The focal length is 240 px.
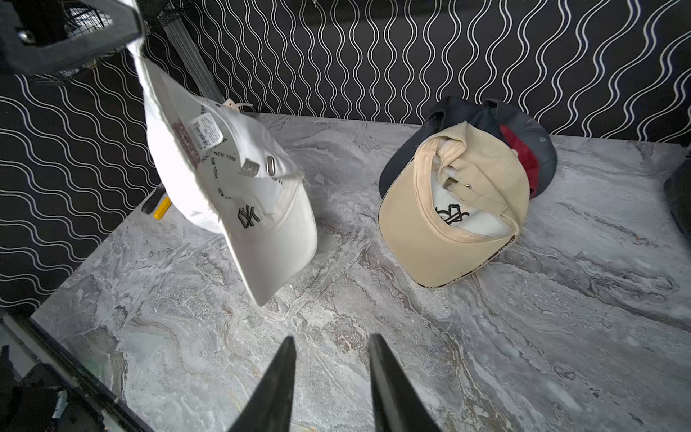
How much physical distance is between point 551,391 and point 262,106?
2.974ft

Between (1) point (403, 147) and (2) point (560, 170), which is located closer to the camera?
(1) point (403, 147)

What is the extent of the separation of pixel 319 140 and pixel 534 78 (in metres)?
0.48

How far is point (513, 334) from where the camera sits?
12.90 inches

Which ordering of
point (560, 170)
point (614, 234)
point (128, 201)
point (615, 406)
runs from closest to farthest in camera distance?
point (615, 406) < point (614, 234) < point (560, 170) < point (128, 201)

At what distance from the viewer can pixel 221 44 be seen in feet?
2.33

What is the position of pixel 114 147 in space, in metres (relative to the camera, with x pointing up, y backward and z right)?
(0.158, -0.639, -0.583)

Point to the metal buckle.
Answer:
(250, 167)

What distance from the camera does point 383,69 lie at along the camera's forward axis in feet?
1.91

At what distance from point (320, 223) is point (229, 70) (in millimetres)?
597

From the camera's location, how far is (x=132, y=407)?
365mm

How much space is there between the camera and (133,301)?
0.48m

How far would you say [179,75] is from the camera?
0.76 metres

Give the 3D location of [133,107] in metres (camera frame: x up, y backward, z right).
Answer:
(0.265, -0.663, -0.554)

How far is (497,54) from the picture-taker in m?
0.48

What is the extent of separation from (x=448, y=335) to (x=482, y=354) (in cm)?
4.3

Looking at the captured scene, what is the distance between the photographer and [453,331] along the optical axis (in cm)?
34.4

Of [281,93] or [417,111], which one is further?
[281,93]
